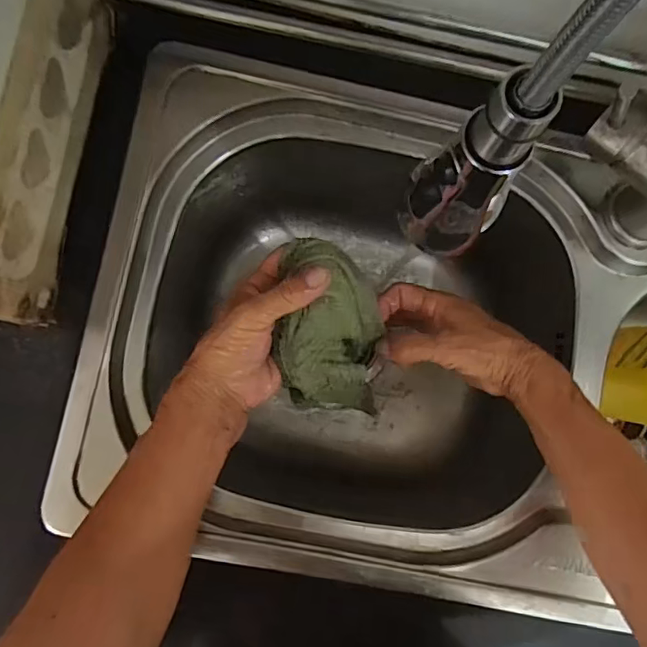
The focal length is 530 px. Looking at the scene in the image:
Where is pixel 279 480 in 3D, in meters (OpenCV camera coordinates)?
(-0.049, 0.172, 0.582)

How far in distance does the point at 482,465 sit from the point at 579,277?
205 mm

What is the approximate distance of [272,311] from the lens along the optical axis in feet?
1.171

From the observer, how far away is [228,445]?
366 millimetres

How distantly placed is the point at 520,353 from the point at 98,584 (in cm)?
30.9

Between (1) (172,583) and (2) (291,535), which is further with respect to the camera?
(2) (291,535)

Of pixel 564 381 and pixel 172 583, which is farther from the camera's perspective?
pixel 564 381

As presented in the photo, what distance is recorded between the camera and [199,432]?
1.141 feet

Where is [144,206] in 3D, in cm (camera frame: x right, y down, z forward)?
(-13.4, -8.8, 39.9)

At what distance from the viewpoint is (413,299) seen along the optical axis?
44.1 centimetres

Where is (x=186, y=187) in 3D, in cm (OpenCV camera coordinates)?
(-10.8, -10.7, 41.9)

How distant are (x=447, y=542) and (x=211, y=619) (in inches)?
12.66

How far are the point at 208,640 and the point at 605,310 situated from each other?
0.521 metres

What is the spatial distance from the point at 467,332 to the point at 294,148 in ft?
0.698

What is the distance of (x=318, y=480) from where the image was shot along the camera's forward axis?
1.920 ft

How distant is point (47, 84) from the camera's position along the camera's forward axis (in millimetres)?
329

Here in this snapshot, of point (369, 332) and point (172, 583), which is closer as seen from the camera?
point (172, 583)

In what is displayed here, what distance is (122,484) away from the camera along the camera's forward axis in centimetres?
32.4

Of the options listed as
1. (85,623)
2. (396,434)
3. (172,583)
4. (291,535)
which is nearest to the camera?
(85,623)

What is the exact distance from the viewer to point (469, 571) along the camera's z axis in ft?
1.318

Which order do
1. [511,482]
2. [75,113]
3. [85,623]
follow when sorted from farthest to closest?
[511,482] → [75,113] → [85,623]

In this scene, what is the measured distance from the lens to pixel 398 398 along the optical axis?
0.598 m
